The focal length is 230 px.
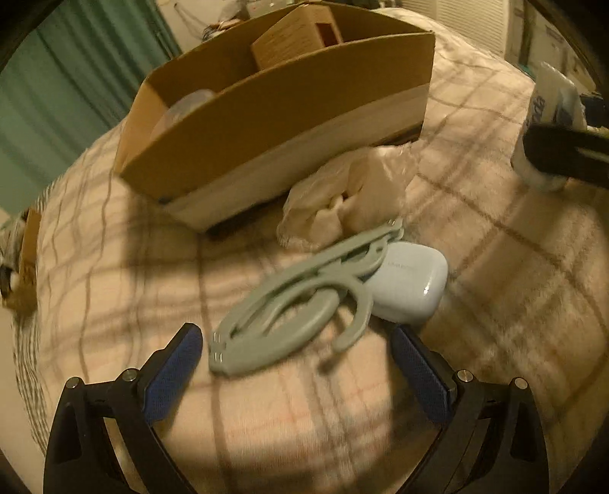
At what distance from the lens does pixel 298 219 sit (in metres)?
0.145

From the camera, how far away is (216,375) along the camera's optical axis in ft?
0.317

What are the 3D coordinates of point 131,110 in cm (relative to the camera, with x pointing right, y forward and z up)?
(-13.3, 12.4, 12.1)

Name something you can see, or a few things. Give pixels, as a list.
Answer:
- stiff folding hanger (297, 300)

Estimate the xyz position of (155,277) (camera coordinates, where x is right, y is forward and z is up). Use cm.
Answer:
(-9.5, 13.8, -1.2)

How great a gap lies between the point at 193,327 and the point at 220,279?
5.2 cm

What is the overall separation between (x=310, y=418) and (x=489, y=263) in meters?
0.117

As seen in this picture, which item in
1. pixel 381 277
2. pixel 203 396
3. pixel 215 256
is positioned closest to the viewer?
pixel 203 396

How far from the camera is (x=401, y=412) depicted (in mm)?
80

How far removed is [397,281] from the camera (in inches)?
4.15

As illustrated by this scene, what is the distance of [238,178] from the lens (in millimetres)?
130

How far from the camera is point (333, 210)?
14.2cm

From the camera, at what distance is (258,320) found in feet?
0.369

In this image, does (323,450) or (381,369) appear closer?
(323,450)

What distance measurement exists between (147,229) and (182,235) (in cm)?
3.2

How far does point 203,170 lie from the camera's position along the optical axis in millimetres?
115

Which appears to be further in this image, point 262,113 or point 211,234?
point 211,234

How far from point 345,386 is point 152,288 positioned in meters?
0.127
